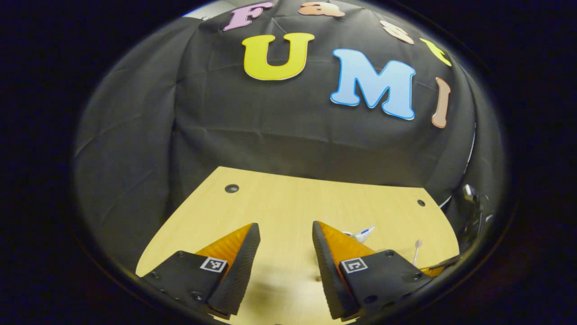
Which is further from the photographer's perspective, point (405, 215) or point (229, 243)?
point (405, 215)

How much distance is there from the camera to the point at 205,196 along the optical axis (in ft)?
1.50

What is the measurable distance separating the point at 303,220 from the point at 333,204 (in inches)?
5.97

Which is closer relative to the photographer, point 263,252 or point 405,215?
point 263,252

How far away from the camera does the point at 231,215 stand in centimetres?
40.1

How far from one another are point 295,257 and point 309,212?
0.624 feet

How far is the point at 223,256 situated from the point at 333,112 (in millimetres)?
634

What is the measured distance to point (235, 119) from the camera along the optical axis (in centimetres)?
63.8

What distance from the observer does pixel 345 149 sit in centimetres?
61.6

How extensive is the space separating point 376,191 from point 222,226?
0.67 metres

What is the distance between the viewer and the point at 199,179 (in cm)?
79.1

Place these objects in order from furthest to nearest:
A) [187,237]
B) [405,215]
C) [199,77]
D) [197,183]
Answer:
1. [197,183]
2. [199,77]
3. [405,215]
4. [187,237]

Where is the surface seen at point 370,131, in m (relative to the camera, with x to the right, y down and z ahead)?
(0.370, -0.167, 0.557)

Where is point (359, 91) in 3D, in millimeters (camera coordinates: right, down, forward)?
(303, -352, 487)

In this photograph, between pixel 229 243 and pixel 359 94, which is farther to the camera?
pixel 359 94

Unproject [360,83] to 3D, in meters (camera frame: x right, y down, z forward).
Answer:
(0.307, -0.390, 0.463)

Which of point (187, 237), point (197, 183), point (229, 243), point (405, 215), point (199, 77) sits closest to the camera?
point (229, 243)

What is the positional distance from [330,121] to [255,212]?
0.51 meters

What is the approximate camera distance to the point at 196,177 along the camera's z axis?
78.6 centimetres

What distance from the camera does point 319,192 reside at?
0.56 meters

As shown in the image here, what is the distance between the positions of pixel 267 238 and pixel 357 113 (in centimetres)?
63.4

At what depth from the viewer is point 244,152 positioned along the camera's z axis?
0.70m

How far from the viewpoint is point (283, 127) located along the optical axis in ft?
2.06
